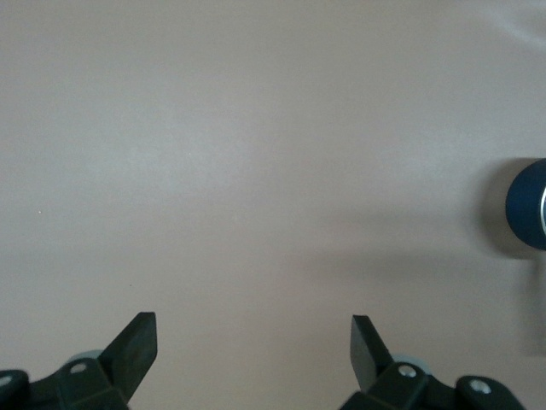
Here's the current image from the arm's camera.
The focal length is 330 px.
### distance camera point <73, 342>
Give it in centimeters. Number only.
60.0

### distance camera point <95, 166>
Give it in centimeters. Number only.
57.6

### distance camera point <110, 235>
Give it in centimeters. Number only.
58.4

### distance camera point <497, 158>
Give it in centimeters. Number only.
56.3

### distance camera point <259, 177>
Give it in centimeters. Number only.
57.2

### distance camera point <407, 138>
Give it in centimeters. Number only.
56.3

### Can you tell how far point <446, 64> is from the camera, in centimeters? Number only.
55.3

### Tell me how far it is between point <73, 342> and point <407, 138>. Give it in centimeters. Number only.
69.9

